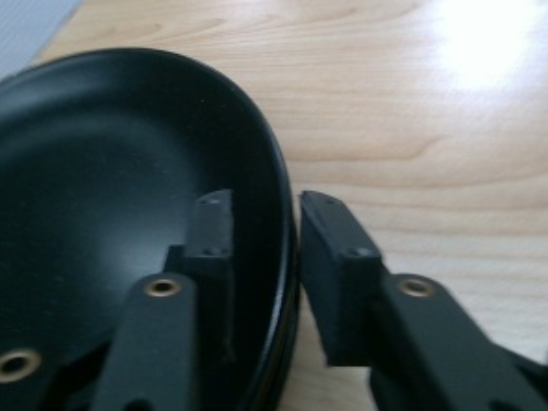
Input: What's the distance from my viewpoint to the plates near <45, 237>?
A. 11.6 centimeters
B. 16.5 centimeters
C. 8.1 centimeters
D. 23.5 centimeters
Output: B
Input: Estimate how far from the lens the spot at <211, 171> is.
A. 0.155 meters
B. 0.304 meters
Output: A
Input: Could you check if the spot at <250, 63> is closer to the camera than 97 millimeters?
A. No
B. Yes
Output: A
